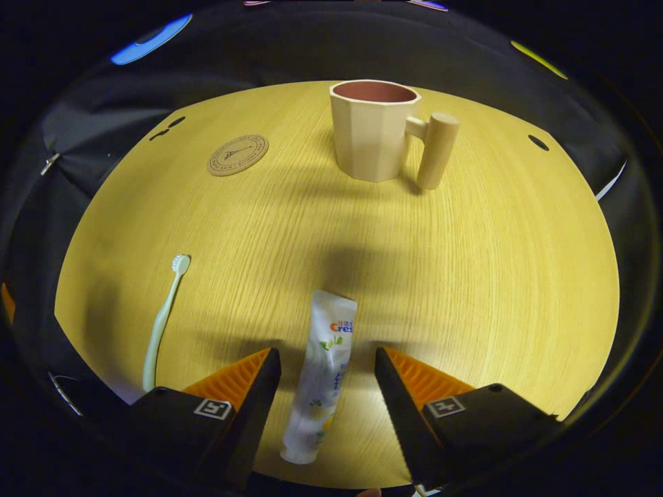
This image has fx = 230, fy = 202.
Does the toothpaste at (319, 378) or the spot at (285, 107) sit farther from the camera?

the spot at (285, 107)

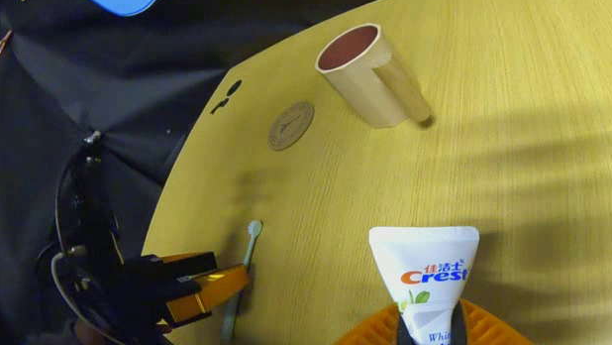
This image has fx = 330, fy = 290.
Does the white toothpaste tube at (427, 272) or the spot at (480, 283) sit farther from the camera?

the spot at (480, 283)

